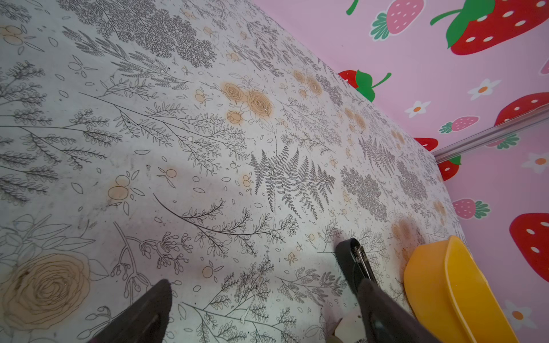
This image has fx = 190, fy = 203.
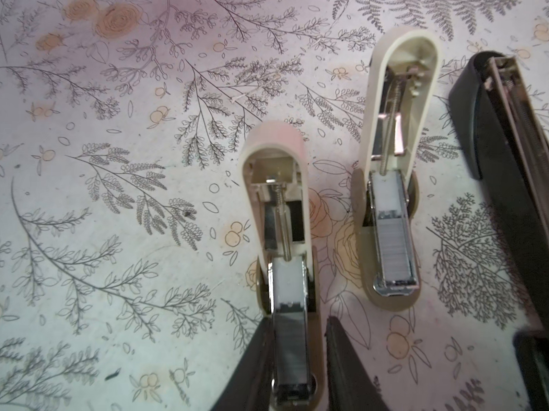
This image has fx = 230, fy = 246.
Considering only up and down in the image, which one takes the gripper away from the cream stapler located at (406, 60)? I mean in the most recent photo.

down

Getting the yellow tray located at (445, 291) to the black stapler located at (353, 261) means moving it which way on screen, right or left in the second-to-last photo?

left

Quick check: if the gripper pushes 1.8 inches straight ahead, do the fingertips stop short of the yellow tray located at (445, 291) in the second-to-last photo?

yes

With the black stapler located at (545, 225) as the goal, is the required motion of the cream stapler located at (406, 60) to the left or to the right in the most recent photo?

right

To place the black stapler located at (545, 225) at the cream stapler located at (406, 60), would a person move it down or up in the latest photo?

up

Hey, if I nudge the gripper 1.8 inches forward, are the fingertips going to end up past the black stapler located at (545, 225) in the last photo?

yes

